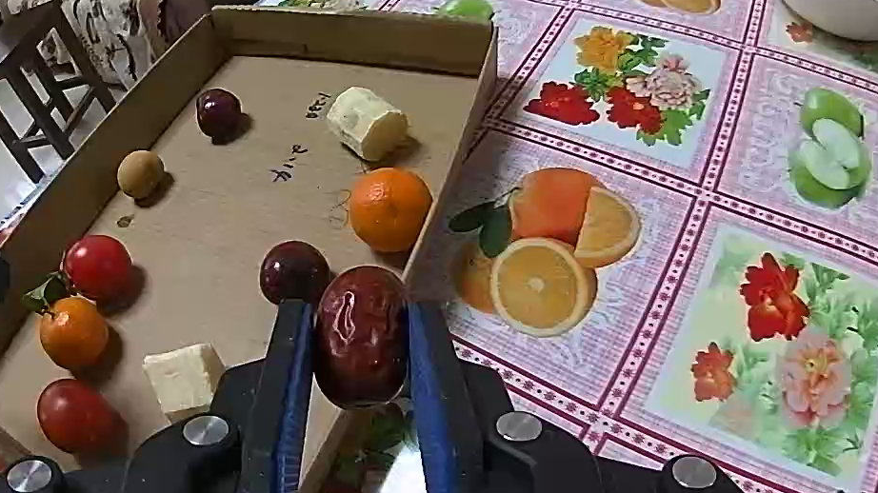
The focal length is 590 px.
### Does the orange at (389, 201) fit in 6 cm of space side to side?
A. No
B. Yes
B.

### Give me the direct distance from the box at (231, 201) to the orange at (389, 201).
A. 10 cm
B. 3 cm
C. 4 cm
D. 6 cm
A.

